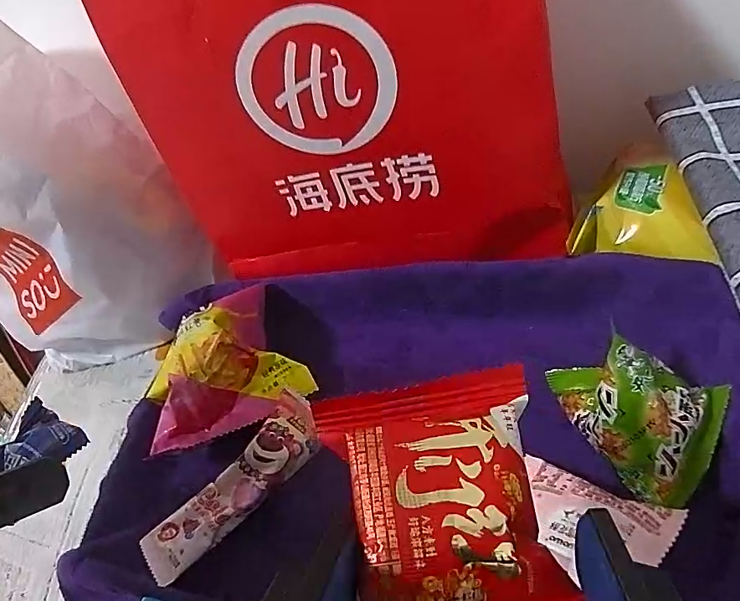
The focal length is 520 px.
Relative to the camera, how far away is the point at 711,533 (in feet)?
0.524

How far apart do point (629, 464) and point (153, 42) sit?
31.1 centimetres

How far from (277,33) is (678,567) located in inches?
11.71

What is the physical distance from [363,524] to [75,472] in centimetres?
32.9

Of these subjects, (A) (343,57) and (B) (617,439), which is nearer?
(B) (617,439)

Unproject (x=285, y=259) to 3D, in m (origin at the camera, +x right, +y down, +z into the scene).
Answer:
(-0.056, -0.027, 0.335)

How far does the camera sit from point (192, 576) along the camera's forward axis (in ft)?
0.739

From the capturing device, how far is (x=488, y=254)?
0.961 feet

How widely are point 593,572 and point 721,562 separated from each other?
0.392 ft

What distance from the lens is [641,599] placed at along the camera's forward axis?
0.214 ft

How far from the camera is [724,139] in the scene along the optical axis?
241 mm

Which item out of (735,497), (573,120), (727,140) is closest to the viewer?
(735,497)

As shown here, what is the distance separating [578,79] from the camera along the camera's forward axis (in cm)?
32.5

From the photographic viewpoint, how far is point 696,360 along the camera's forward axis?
21.2 cm

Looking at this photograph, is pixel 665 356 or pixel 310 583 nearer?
pixel 310 583

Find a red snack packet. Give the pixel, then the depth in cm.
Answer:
[455,523], 10.1 cm

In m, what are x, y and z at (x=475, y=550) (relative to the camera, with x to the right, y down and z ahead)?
(0.021, 0.052, 0.097)

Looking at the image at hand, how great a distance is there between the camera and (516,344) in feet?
0.894
